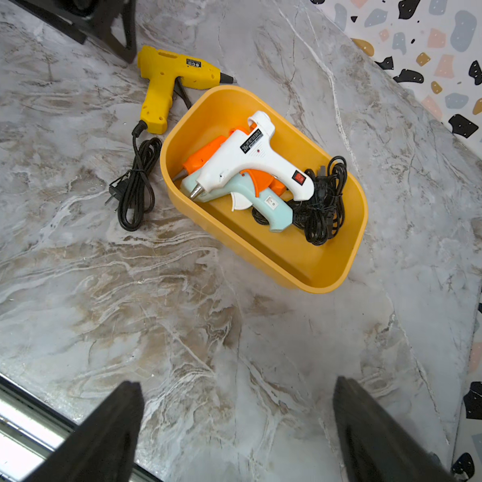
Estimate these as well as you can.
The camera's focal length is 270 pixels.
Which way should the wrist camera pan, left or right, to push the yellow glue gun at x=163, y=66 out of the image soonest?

Right.

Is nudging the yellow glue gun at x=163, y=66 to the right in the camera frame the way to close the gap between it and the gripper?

Yes.

